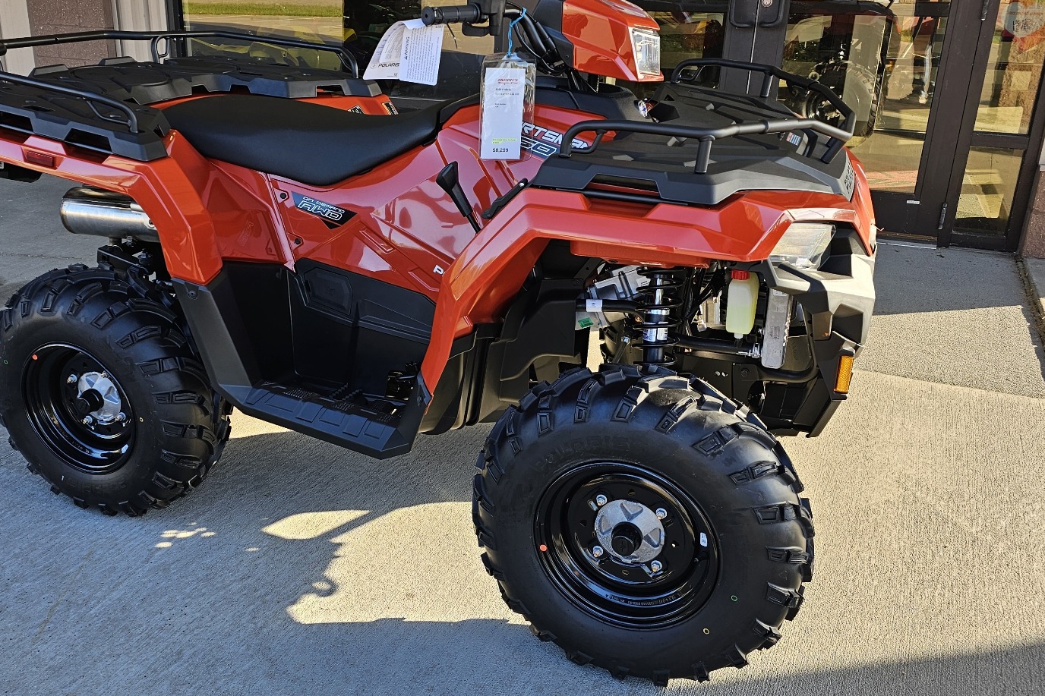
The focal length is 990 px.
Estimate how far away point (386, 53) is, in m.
2.348
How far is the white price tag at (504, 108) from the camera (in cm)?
223.4
